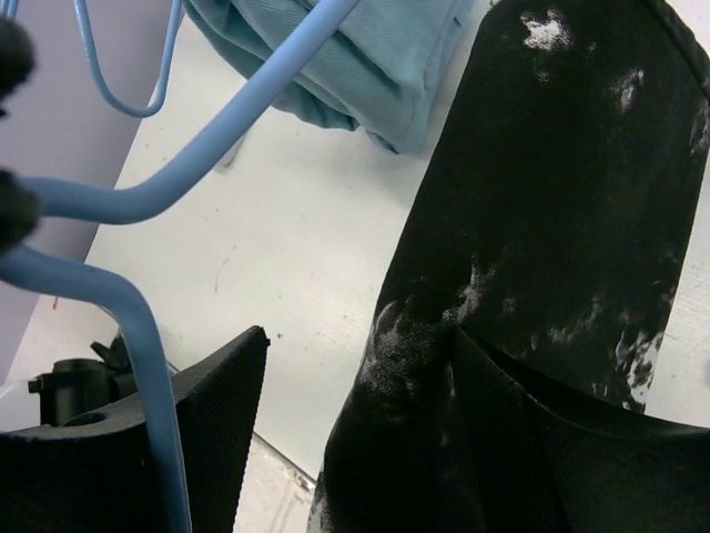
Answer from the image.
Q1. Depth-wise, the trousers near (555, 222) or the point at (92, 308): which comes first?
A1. the trousers near (555, 222)

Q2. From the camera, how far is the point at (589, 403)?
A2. 3.2 inches

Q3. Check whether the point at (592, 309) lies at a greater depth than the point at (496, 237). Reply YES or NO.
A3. YES

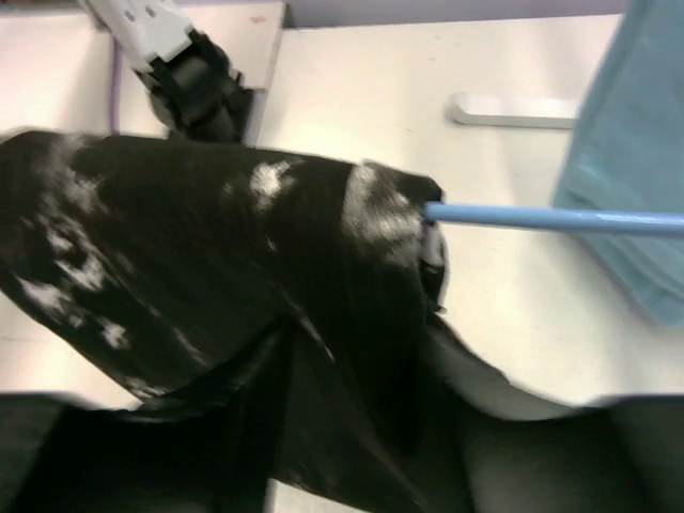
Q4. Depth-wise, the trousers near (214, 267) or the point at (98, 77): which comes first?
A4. the trousers near (214, 267)

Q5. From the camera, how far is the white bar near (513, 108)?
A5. 20.0 inches

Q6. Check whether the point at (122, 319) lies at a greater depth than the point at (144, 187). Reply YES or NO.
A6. YES

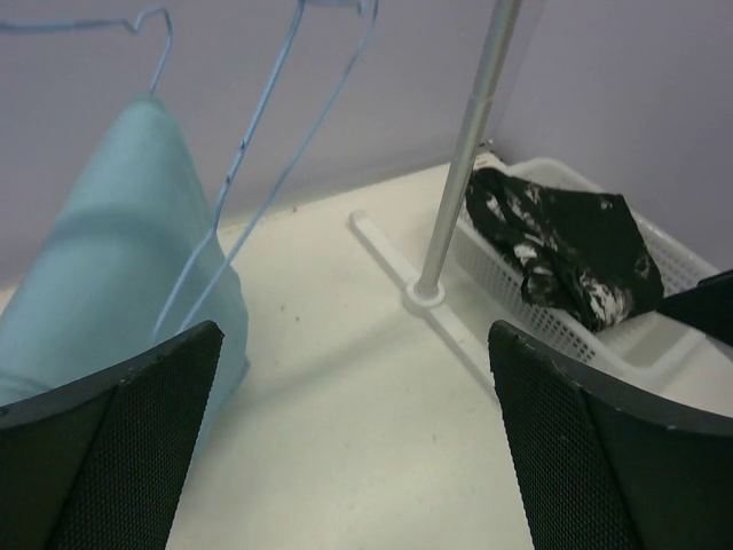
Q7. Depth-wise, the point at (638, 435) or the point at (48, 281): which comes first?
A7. the point at (638, 435)

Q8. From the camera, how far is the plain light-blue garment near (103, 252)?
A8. 11.0 inches

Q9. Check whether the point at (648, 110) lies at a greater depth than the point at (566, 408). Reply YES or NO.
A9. YES

